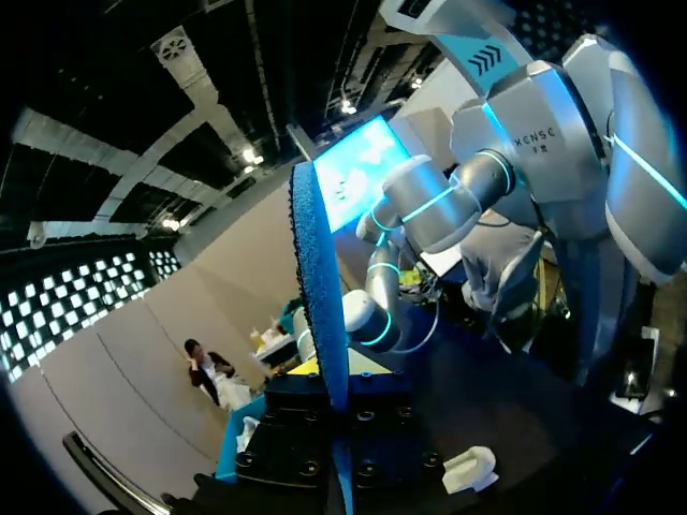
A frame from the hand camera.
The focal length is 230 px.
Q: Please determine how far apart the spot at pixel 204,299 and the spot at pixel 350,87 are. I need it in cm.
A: They're about 630 centimeters apart.
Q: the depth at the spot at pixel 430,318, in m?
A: I'd estimate 0.86 meters.
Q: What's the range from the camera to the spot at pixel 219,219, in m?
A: About 6.60 meters from the camera.
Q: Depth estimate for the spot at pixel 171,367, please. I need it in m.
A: The depth is 1.68 meters.
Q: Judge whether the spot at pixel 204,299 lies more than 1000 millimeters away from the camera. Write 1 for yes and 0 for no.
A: 1
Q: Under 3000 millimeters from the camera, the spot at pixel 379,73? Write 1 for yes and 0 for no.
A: 0
